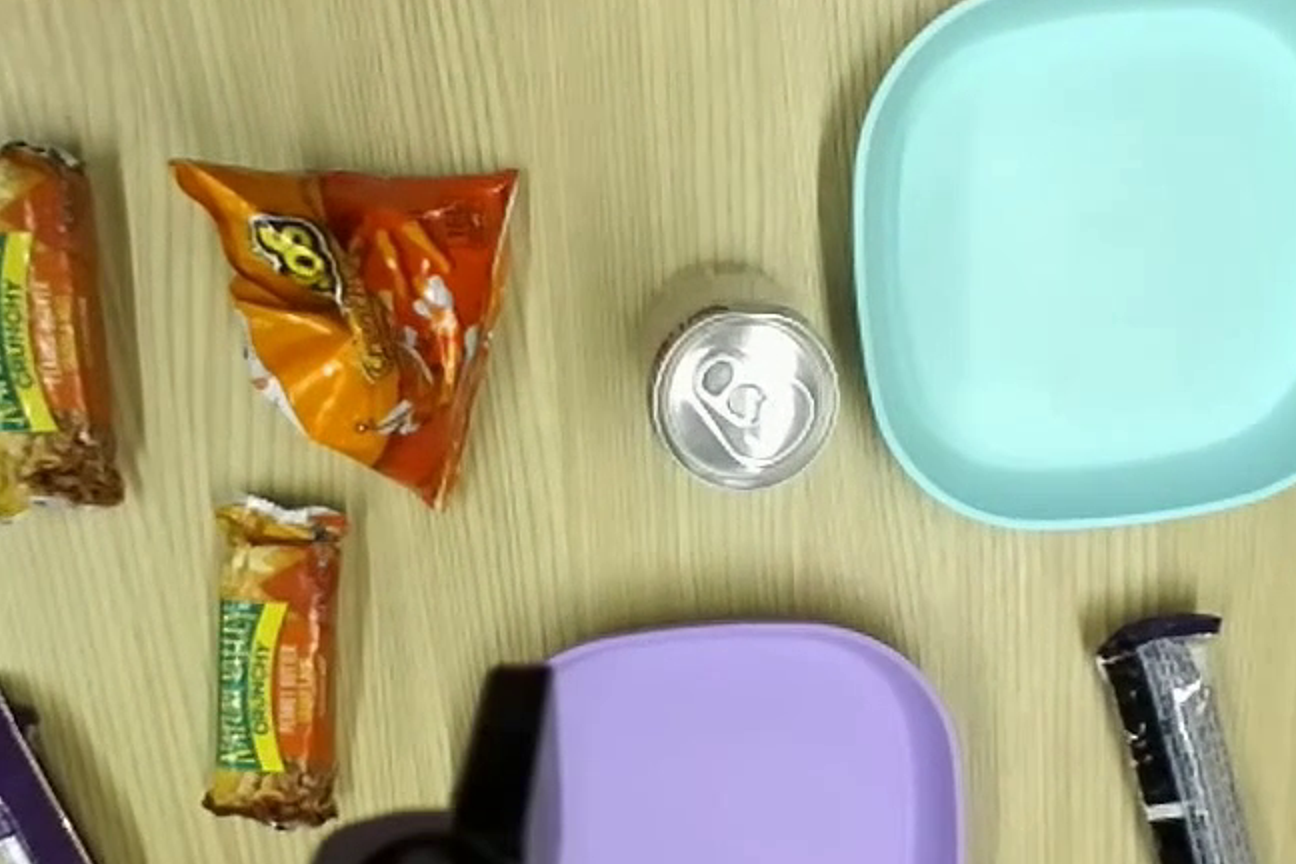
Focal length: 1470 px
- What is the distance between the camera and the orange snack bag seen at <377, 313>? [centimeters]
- 45.8 centimeters
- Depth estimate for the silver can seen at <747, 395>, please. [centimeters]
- 42.2 centimeters
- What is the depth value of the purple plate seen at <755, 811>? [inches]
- 22.7 inches
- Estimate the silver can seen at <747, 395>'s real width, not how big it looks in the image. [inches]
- 2.1 inches
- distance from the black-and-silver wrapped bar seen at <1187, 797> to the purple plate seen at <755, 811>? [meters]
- 0.168 meters
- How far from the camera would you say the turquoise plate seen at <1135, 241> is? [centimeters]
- 51.9 centimeters
